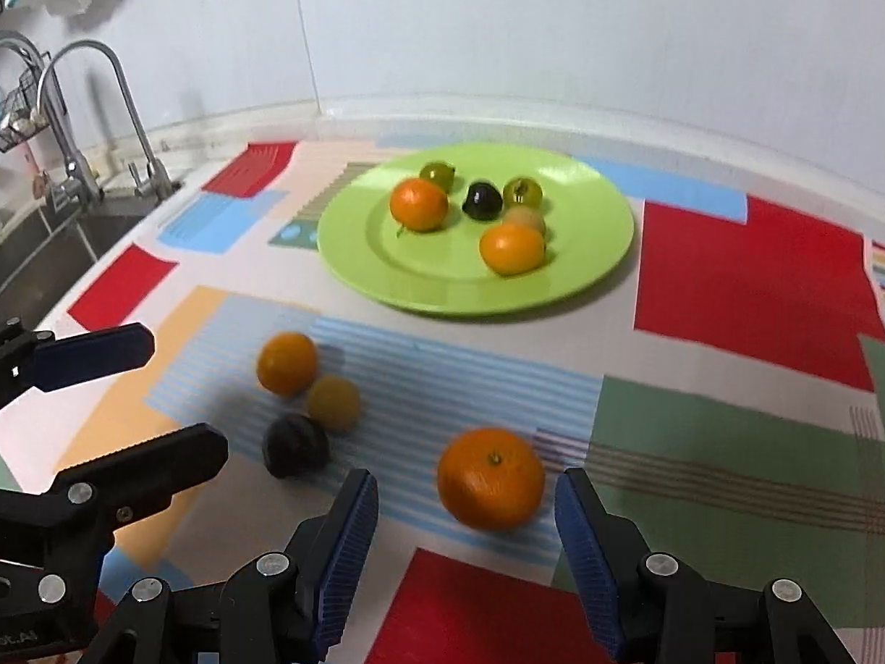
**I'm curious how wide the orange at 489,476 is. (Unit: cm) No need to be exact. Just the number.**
4

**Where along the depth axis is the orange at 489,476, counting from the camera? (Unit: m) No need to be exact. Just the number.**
0.15

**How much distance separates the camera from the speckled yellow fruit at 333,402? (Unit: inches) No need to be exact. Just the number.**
8

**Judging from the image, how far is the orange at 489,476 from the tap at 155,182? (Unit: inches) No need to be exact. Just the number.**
22

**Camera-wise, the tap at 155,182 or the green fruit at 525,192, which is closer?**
green fruit

